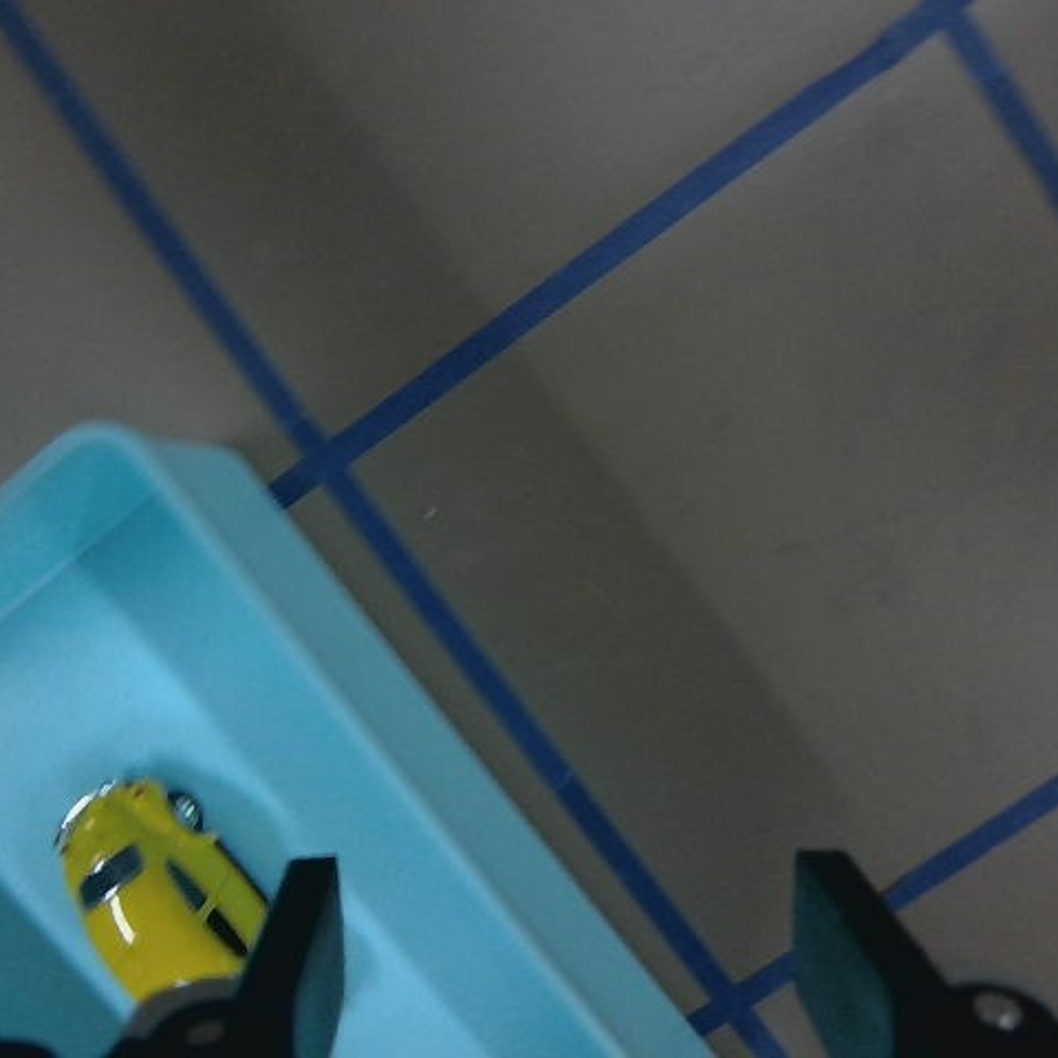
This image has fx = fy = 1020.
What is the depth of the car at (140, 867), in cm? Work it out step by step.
True size ≈ 7.4 cm
Endpoints: (89, 795), (217, 977)
Size in the image = √((217 − 89)² + (977 − 795)²) = 223 px
Depth = focal length × true size / size in the image = 1020 × 7.4 / 223 = 33.8 cm
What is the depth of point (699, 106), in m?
0.320
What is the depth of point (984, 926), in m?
0.355
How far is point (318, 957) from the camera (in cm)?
13.1
